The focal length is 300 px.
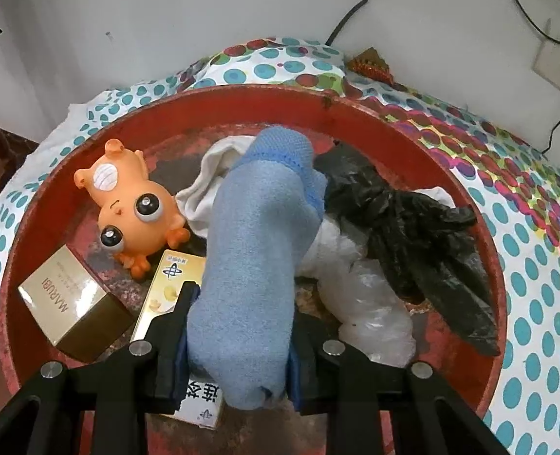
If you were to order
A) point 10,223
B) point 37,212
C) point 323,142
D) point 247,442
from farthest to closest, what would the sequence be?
point 10,223, point 323,142, point 37,212, point 247,442

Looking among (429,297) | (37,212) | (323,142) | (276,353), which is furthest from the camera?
(323,142)

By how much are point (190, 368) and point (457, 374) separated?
0.164 m

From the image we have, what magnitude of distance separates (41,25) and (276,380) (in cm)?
87.3

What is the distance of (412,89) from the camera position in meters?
0.359

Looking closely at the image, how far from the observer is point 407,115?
31.6 cm

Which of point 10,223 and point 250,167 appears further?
point 10,223

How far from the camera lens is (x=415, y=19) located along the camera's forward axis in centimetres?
29.0

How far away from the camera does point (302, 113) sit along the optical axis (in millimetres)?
259

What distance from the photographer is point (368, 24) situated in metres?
0.321

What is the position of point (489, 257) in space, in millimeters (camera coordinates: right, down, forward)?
(143, 22, 167)

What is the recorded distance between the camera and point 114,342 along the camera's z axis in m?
0.146

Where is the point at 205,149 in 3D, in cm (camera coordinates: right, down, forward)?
(-6.2, -6.6, 24.4)

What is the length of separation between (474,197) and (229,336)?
27.3 cm

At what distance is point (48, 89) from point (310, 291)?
94.1 cm

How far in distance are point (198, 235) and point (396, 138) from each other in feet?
0.577

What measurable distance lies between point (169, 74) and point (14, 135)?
1.112 meters

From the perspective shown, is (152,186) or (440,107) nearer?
(152,186)

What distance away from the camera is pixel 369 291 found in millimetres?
145

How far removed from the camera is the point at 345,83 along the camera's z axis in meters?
0.315

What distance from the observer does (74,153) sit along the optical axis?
17.9cm

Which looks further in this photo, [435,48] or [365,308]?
[435,48]

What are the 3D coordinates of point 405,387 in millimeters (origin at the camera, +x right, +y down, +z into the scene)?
(34, 42, 66)
